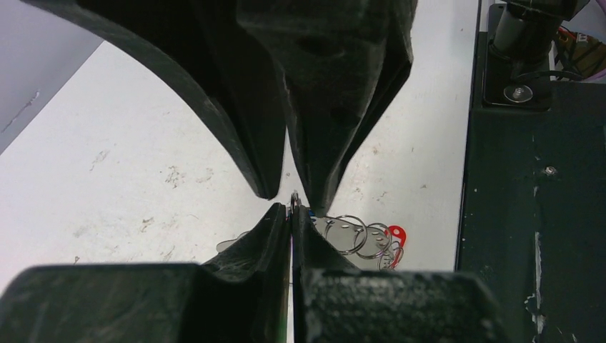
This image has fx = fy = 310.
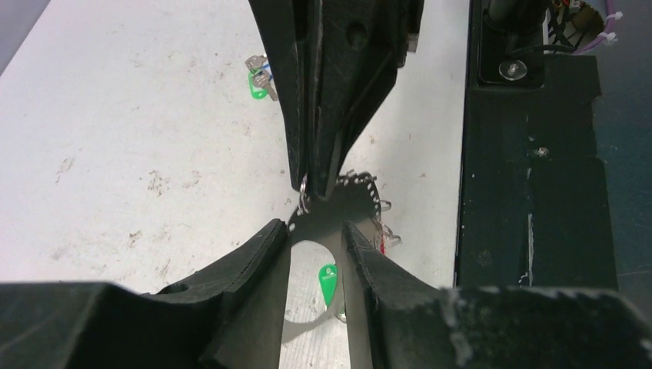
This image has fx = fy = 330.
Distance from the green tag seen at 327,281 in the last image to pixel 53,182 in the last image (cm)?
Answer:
38.5
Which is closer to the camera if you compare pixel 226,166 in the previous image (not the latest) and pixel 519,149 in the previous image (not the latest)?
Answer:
pixel 519,149 in the previous image (not the latest)
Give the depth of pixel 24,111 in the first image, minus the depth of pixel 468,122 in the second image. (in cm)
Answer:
19.7
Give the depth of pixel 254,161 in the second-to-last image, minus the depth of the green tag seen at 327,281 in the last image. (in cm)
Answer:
-20.4
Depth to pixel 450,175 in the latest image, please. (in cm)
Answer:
35.4
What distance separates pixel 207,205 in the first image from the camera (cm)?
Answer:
38.0
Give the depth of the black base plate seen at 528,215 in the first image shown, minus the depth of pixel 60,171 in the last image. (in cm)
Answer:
-13.6
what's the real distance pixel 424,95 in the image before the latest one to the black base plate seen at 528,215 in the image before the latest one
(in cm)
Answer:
18.7
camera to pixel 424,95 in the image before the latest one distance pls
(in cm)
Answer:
40.2
